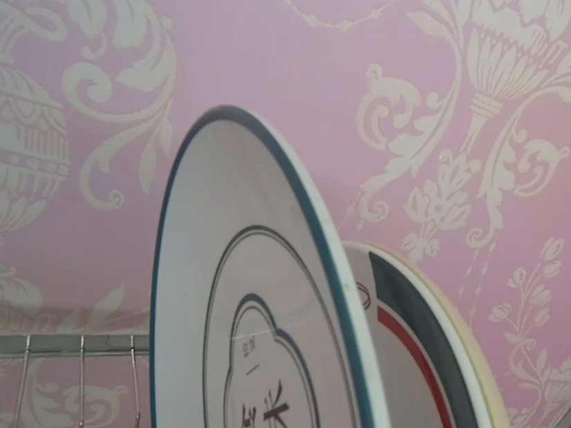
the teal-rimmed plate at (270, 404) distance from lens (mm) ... 170
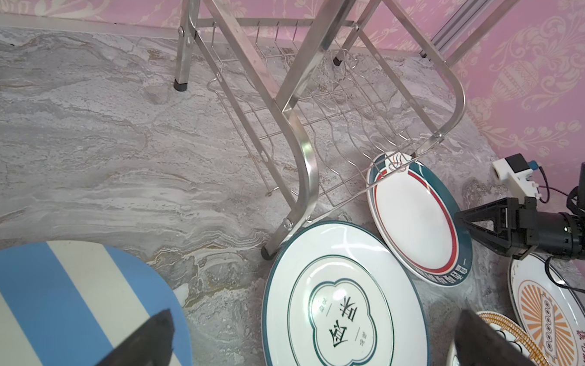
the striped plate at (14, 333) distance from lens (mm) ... 229
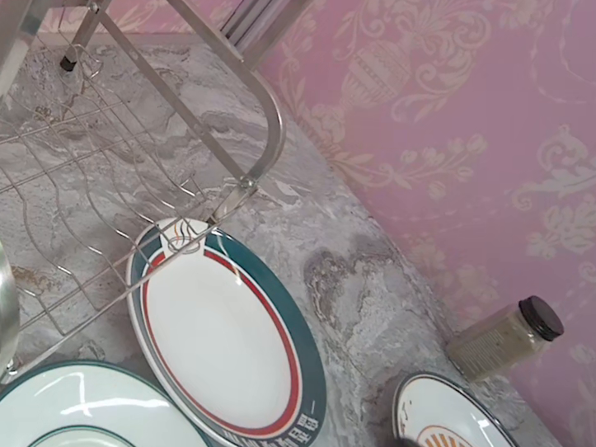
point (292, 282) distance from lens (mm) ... 624
